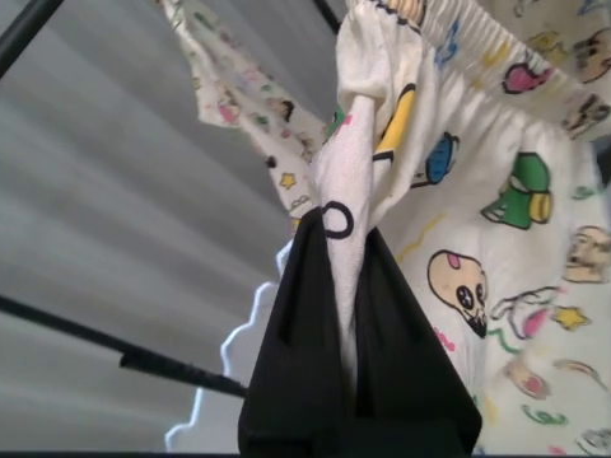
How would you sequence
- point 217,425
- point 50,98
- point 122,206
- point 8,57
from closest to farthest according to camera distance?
1. point 8,57
2. point 50,98
3. point 122,206
4. point 217,425

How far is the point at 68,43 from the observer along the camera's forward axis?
100.9cm

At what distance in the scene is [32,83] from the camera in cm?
98.6

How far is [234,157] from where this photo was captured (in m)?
1.414

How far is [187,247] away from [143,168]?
309mm

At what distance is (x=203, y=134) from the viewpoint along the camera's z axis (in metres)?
1.306

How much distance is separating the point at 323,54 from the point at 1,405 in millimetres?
1524

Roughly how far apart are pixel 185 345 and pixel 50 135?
834 mm

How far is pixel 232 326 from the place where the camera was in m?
1.617

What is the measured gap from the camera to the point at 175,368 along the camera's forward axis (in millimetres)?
758

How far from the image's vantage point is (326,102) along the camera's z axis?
1.603 metres

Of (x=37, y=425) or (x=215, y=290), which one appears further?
(x=215, y=290)

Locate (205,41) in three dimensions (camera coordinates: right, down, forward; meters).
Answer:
(-0.155, -0.293, 0.641)

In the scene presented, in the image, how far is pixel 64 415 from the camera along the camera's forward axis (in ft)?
4.079

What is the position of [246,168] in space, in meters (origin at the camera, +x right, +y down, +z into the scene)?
(-0.207, -0.215, 1.472)

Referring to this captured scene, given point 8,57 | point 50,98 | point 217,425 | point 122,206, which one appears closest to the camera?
point 8,57

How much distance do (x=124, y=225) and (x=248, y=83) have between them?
73.2cm

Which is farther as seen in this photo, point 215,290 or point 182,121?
point 215,290

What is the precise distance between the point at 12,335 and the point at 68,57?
751mm

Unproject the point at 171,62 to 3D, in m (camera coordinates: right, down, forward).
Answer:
(-0.389, -0.484, 1.194)

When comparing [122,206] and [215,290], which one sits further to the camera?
[215,290]

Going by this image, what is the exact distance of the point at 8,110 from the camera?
969 millimetres

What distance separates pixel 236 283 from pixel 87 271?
1.782 ft
